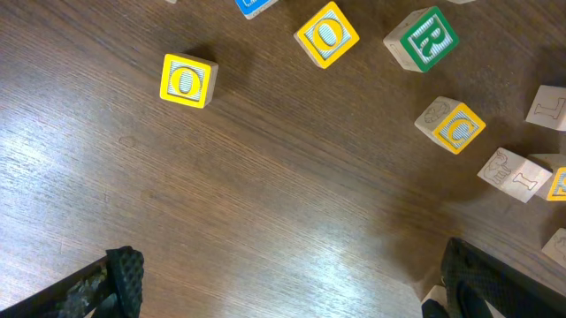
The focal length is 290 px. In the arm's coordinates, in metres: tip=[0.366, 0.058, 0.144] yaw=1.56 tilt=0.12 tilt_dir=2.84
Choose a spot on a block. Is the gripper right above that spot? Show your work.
Block: at (327, 36)
Going straight down, the gripper lands at: (276, 138)
Offset right in the picture ~ 0.032 m
Offset up in the picture ~ 0.077 m
Picture right, in the arm's axes = (cos(yaw), sin(yaw)) = (cos(1.56), sin(1.56)) = (0.011, 1.000)
Picture up, in the arm's axes = (-sin(yaw), cos(yaw)) = (-1.000, 0.011)
Move = offset right * picture right + offset up * picture up = 0.032 * (0.011, 1.000) + 0.077 * (-1.000, 0.011) = (-0.077, 0.033) m
Goal = tip + move = (0.366, 0.058) + (-0.077, 0.033) = (0.289, 0.091) m
Length of the move = sqrt((-0.077)**2 + 0.033**2) = 0.084 m
Lined up (within 0.02 m)? 0.084 >= 0.02, so no
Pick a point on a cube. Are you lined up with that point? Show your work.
Cube: at (189, 71)
Going straight down, the gripper lands at: (276, 138)
Offset right in the picture ~ -0.058 m
Offset up in the picture ~ 0.054 m
Picture right, in the arm's axes = (cos(yaw), sin(yaw)) = (cos(1.56), sin(1.56)) = (0.011, 1.000)
Picture up, in the arm's axes = (-sin(yaw), cos(yaw)) = (-1.000, 0.011)
Move = offset right * picture right + offset up * picture up = -0.058 * (0.011, 1.000) + 0.054 * (-1.000, 0.011) = (-0.055, -0.057) m
Goal = tip + move = (0.366, 0.058) + (-0.055, -0.057) = (0.311, 0.001) m
Length of the move = sqrt((-0.055)**2 + (-0.057)**2) = 0.079 m
Lined up (within 0.02 m)? 0.079 >= 0.02, so no
